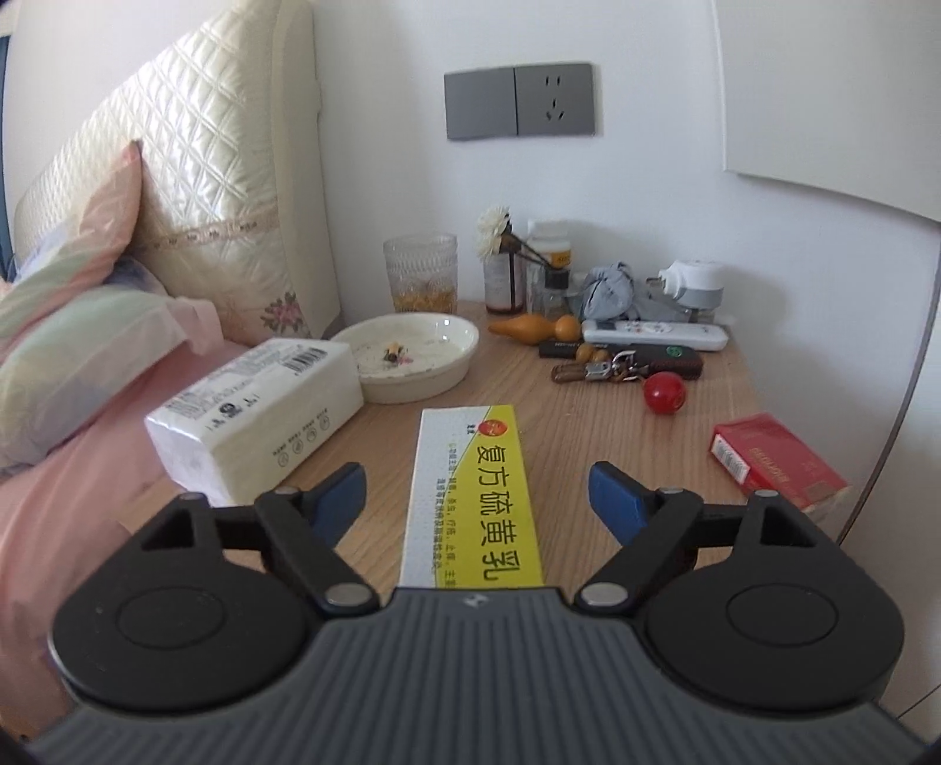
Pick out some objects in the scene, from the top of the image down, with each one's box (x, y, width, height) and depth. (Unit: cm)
pillow: [14, 0, 327, 345]; 42.1 cm
clear glass cup: [383, 233, 75, 81]; 44.4 cm
white bowl: [331, 312, 148, 92]; 40.1 cm
orange gourd: [488, 314, 89, 31]; 41.1 cm
white remote control: [582, 321, 147, 30]; 38.0 cm
white tissue pack: [146, 338, 217, 169]; 21.0 cm
red ball: [643, 371, 43, 44]; 29.1 cm
yellow and white box: [399, 405, 144, 184]; 17.0 cm
red cigarette box: [710, 414, 138, 109]; 21.7 cm

